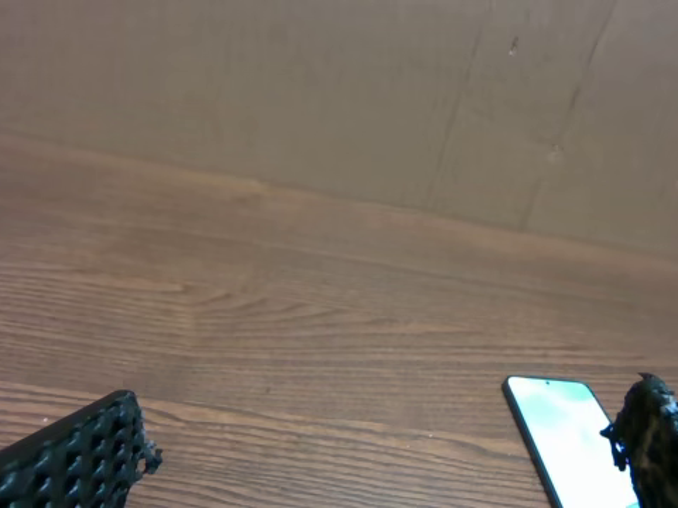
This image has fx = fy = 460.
[request] depth of point [591, 318] relative to point [136, 322], how much more
A) 12 cm B) 21 cm C) 68 cm D) 38 cm
[reply] A
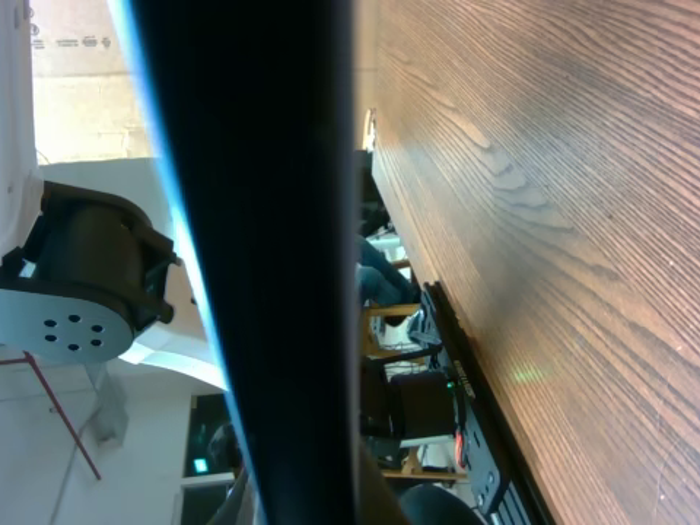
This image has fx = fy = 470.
[request] depth of point [96, 441] relative to point [397, 270], how much more
A) 198 cm B) 136 cm
[reply] A
